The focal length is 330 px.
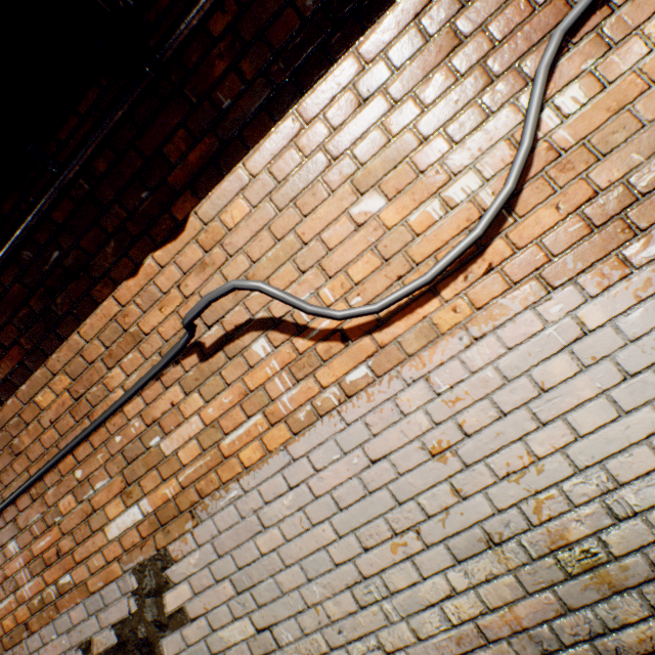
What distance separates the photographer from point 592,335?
1.13 meters

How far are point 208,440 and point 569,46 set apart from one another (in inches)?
85.0

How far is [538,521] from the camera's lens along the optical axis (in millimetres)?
1173

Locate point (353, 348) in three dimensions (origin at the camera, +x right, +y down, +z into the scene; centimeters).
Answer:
(11, 9, 140)

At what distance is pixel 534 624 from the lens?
3.83 feet

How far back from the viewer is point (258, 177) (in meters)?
1.44

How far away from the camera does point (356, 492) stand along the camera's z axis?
54.7 inches

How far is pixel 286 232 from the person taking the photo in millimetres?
1454

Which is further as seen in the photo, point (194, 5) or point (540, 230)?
point (540, 230)

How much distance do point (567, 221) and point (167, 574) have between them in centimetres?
238

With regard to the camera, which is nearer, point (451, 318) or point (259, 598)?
point (451, 318)

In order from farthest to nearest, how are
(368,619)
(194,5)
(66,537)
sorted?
(66,537)
(368,619)
(194,5)

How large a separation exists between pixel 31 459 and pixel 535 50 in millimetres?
3196

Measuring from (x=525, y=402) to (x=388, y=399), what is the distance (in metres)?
0.50

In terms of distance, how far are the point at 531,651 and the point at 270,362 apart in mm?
1444

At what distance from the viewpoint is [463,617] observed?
1.24 metres

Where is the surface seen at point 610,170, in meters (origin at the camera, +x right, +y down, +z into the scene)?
(0.97, -0.54, 1.12)

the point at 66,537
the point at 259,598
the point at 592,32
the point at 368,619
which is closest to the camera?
the point at 592,32

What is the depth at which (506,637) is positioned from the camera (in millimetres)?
1195

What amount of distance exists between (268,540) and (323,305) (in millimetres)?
1120

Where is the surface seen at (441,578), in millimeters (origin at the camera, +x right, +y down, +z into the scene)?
(444, 977, 1273)

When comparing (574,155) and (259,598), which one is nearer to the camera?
(574,155)

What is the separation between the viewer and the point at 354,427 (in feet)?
4.59
